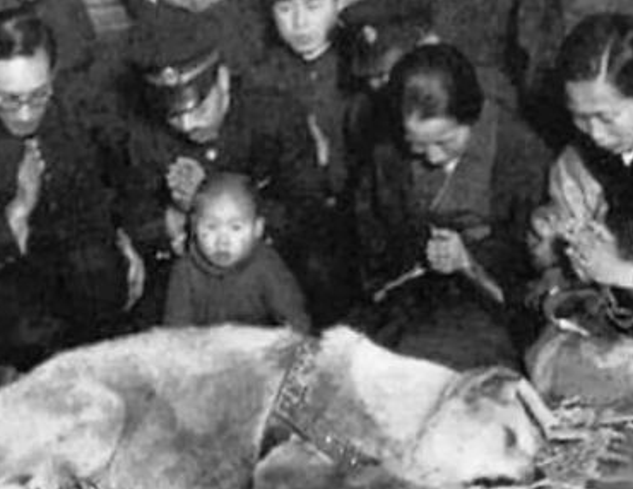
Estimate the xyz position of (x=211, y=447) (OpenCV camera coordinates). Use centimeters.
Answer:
(-18, 34, 262)

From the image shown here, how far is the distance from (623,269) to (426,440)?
70 centimetres

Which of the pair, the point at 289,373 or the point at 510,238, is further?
the point at 510,238

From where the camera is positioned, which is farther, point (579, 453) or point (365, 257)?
point (365, 257)

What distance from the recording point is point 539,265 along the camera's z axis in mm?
3021

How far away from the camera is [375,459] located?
8.17ft

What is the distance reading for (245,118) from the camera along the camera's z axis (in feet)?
9.99

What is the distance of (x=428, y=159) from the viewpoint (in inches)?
118

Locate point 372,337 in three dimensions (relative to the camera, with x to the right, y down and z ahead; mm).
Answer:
(105, 177, 2967)

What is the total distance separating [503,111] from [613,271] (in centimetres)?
37

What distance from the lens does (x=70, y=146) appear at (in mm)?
3127

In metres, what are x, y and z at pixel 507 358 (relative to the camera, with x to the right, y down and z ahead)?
(0.36, 0.21, 2.95)

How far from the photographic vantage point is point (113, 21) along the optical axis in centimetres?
316

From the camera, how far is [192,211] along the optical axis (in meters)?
2.96

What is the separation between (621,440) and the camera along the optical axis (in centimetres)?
266

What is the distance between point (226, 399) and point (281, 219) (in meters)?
0.50

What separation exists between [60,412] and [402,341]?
2.21ft

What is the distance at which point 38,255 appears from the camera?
10.3 ft

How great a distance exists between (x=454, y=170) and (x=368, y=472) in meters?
0.75

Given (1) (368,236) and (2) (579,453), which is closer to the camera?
(2) (579,453)

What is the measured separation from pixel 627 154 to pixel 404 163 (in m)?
0.42
